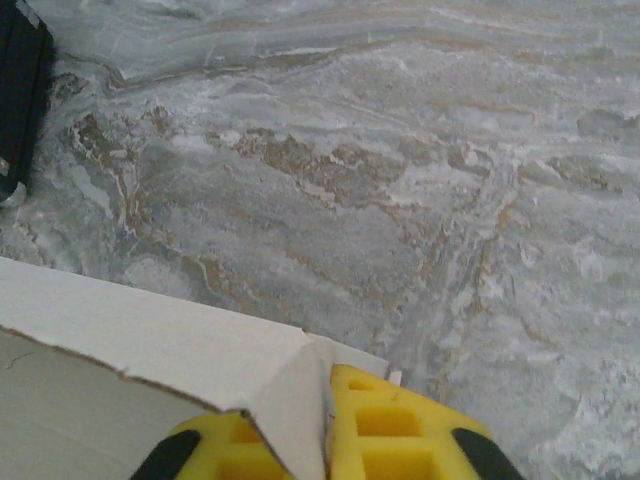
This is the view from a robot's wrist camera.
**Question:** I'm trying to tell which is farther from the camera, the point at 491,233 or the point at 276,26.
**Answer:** The point at 276,26

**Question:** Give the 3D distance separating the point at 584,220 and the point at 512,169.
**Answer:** 4.7 cm

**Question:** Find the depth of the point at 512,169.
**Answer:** 23.0 cm

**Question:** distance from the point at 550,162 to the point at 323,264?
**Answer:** 14.6 cm

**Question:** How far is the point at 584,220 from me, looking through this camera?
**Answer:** 20.9 cm

